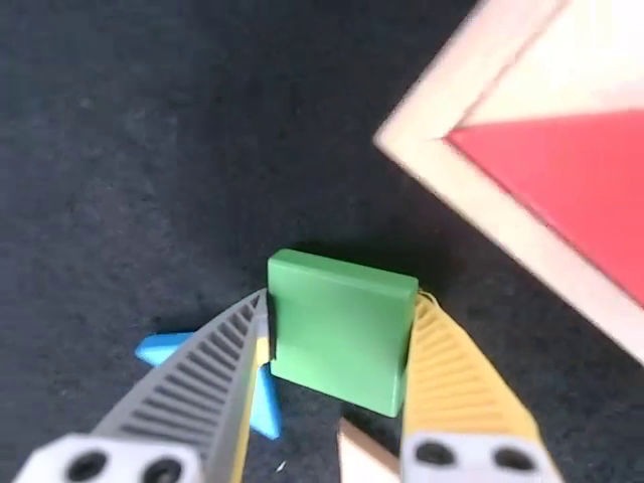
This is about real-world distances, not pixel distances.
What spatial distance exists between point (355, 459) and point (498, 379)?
5.5 cm

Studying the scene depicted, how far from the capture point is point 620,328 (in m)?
0.11

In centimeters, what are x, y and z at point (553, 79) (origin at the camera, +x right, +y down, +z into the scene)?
(4.8, -3.1, 9.1)

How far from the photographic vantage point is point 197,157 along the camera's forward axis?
105 millimetres

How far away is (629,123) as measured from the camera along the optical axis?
9.2 cm

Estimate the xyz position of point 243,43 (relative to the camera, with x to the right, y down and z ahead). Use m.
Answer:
(-0.014, -0.040, 0.095)

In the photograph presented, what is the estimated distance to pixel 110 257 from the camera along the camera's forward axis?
0.12 metres

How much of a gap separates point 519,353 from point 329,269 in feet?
0.18

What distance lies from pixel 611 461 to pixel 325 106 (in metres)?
0.12

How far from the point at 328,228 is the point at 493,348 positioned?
0.05 meters

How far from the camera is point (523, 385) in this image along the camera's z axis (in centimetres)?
11.9

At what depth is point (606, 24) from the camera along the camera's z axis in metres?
0.09

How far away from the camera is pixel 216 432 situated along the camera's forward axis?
7.9 cm

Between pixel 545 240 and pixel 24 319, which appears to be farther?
pixel 24 319

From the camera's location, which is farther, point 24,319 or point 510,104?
point 24,319

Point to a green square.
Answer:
(342, 329)

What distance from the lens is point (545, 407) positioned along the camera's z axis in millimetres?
120

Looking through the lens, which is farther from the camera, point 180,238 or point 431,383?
point 180,238
